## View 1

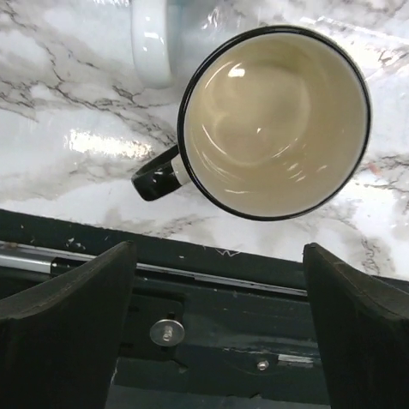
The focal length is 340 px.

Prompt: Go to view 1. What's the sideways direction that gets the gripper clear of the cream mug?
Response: left

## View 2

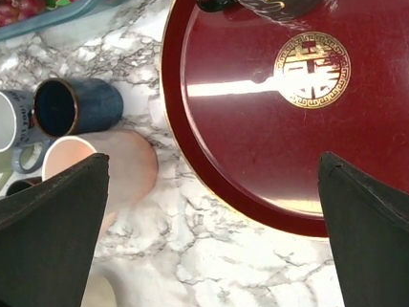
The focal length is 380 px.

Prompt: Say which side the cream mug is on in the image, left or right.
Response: left

